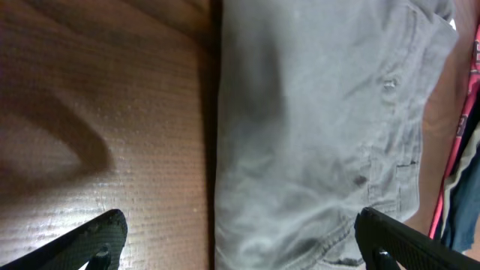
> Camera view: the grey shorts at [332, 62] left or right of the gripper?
right
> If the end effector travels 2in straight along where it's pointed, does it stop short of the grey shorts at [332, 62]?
yes
